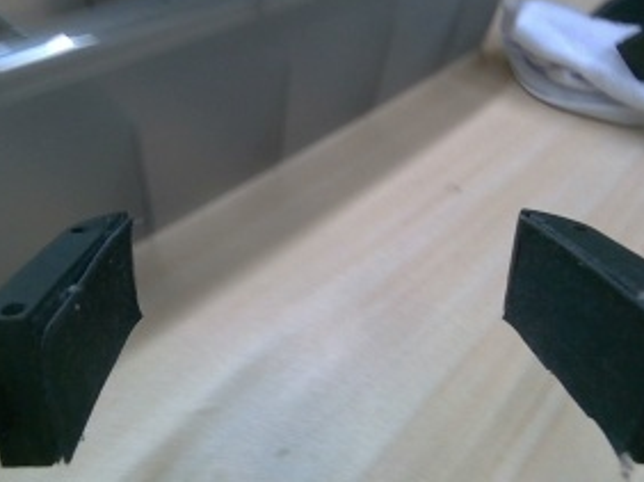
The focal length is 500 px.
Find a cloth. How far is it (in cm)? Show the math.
Location: (567, 65)
Edges: (604, 119), (627, 24)
Apparent size = √((627 - 604)² + (119 - 24)²) = 98 px
Physical size ≈ 4.3 cm
Depth = focal length × physical size / apparent size = 500 × 4.3 / 98 = 21.9 cm
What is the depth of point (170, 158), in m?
0.152
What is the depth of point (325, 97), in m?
0.193
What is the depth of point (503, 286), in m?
0.162
